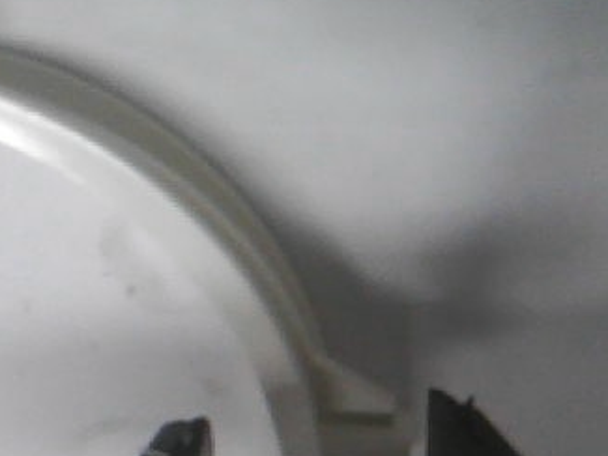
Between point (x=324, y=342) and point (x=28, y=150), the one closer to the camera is point (x=28, y=150).
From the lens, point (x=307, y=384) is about 0.129 m away.
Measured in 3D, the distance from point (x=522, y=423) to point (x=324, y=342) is 0.034 m.
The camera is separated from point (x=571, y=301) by 0.138 m.
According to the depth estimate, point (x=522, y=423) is 0.146 m from the camera.
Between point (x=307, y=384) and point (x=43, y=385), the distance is 0.050 m.
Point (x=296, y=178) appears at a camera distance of 0.137 m.
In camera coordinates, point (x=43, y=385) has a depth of 0.153 m.
